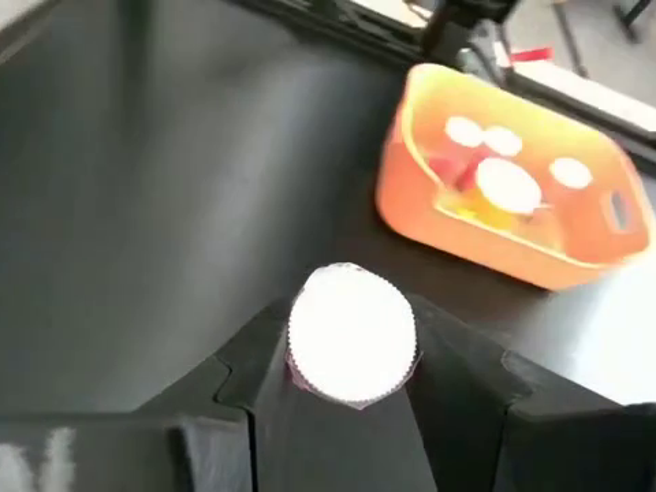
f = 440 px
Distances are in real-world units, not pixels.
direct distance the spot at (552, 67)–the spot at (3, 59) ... 63.4 cm.
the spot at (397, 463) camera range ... 24.8 cm.
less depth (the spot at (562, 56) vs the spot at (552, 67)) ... The spot at (552, 67).
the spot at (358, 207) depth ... 35.3 cm.
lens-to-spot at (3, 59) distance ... 32.1 cm.
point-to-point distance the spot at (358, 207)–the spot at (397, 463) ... 18.5 cm.
